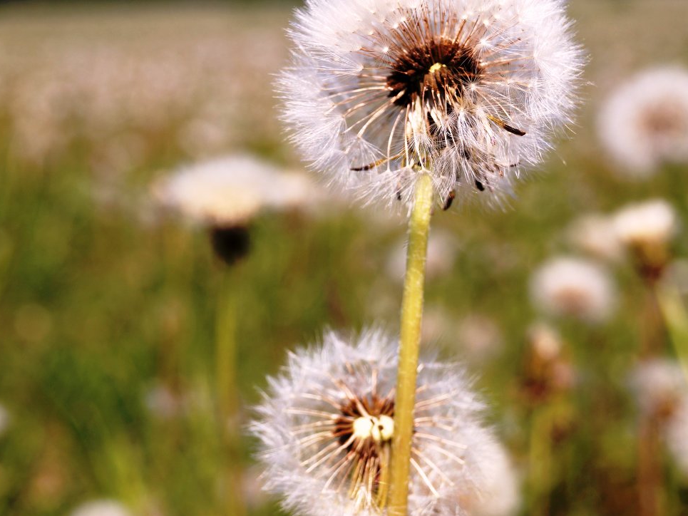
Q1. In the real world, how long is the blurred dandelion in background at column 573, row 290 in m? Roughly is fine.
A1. Roughly 0.04 meters.

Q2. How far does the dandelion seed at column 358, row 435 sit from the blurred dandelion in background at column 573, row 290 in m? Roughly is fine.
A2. I'd say 0.33 meters.

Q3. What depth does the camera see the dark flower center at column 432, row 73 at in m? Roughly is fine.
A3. Its depth is about 0.22 meters.

